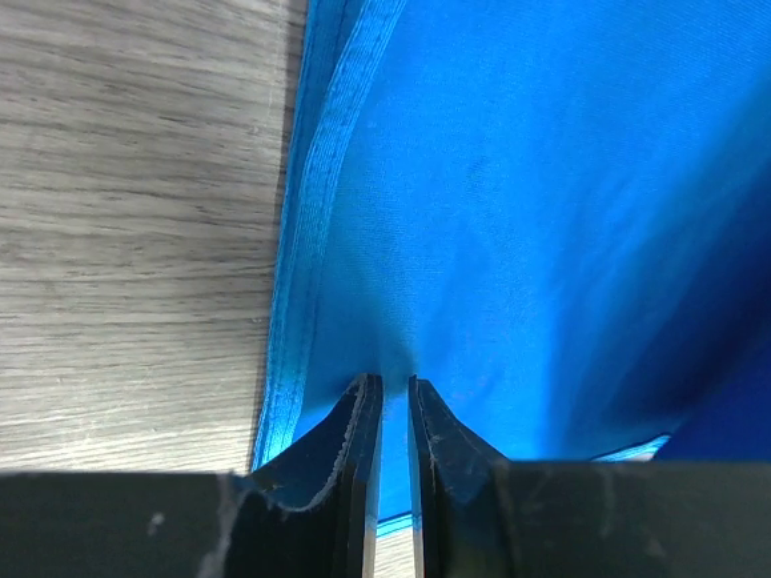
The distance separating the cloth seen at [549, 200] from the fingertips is 0.067m.
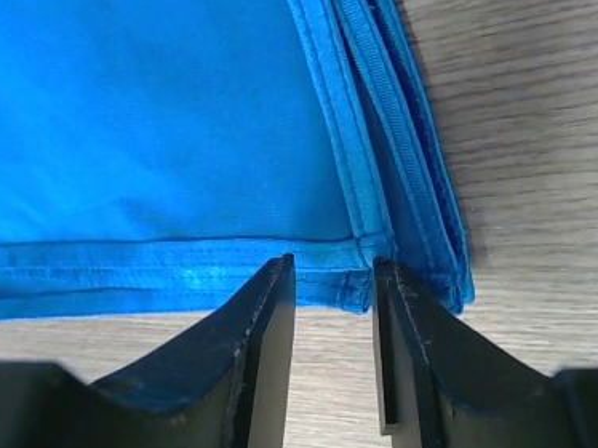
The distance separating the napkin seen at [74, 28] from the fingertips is 0.088m.
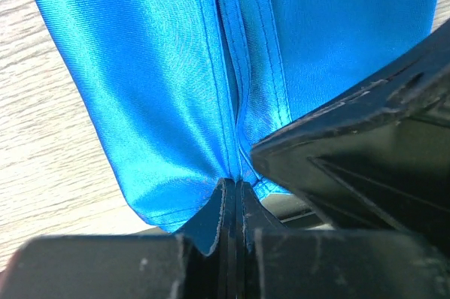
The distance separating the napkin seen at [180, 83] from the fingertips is 0.057m.
